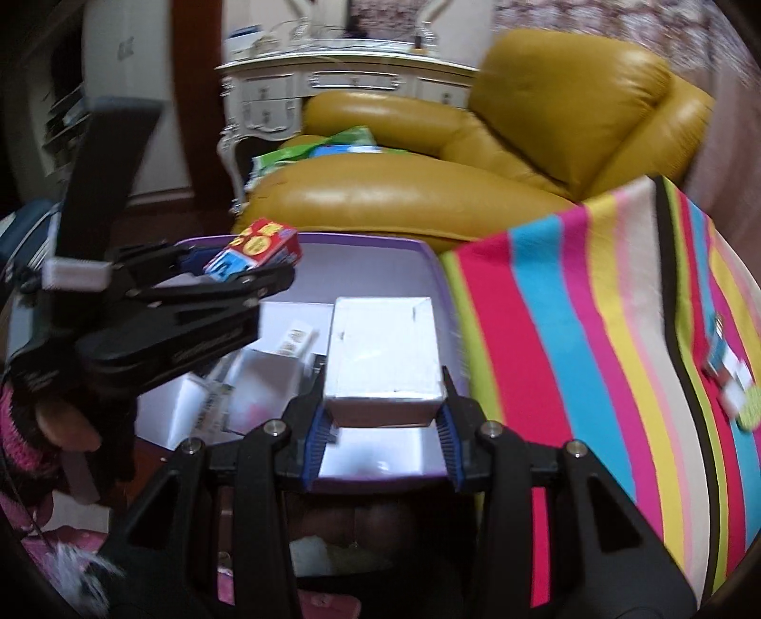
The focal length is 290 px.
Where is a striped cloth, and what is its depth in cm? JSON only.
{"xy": [588, 310], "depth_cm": 27.7}
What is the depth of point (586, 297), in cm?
28.6
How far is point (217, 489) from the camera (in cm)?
6.2
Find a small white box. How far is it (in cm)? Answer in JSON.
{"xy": [384, 368], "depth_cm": 10.1}
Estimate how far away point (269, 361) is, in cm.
28.0
